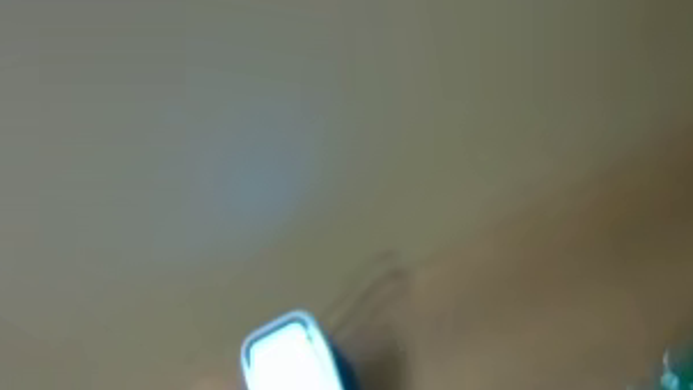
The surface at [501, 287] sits 75 cm from the camera.
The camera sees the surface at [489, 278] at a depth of 77 cm.
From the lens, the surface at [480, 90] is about 69 cm away.
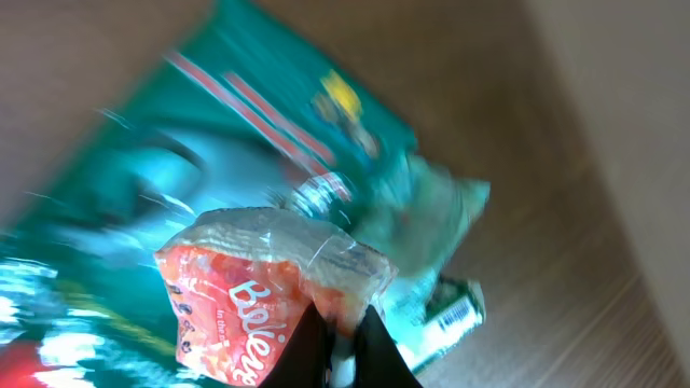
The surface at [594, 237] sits 31 cm from the camera.
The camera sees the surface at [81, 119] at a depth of 18 cm.
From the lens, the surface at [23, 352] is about 16 cm away.
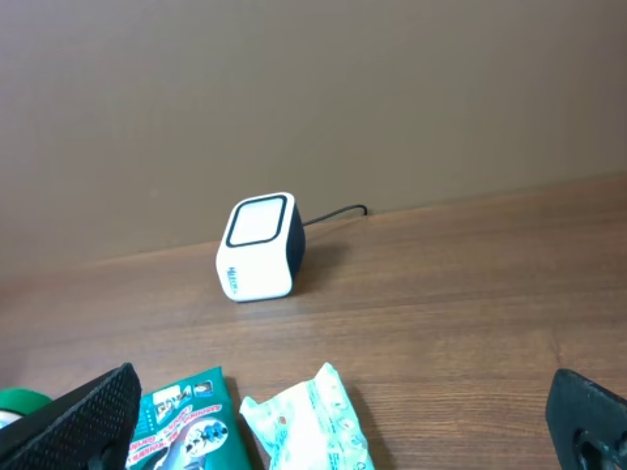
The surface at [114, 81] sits 62 cm from the camera.
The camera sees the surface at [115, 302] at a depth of 63 cm.
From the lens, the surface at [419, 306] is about 41 cm away.
